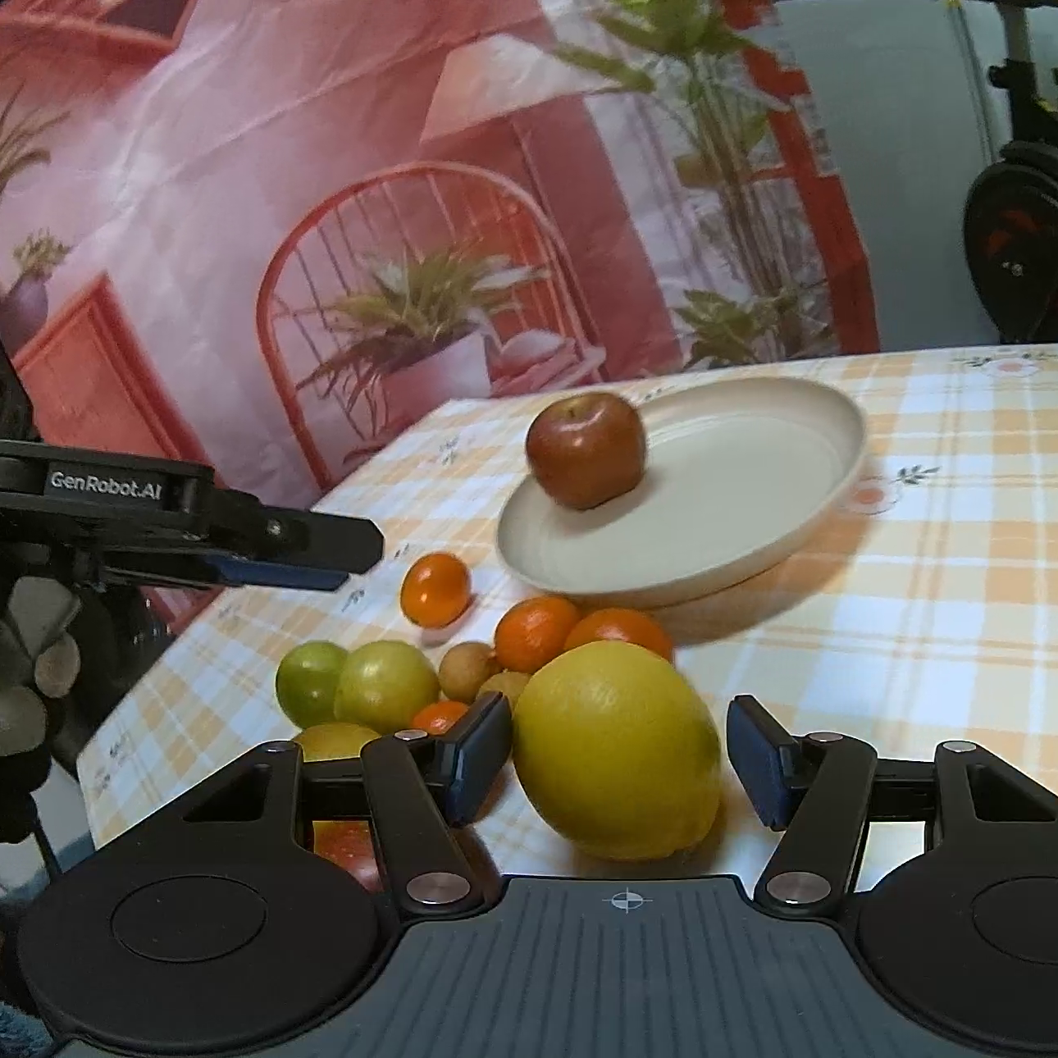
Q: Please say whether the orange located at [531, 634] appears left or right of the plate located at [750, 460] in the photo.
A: left
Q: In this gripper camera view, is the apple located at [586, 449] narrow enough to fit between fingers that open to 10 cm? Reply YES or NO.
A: YES
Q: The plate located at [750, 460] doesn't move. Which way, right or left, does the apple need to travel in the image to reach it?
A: right
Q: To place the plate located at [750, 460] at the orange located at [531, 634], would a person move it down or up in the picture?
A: down
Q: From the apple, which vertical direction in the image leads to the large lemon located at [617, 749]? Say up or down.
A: down
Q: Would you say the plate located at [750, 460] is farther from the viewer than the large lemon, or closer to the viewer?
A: farther
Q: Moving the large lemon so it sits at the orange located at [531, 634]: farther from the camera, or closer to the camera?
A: farther
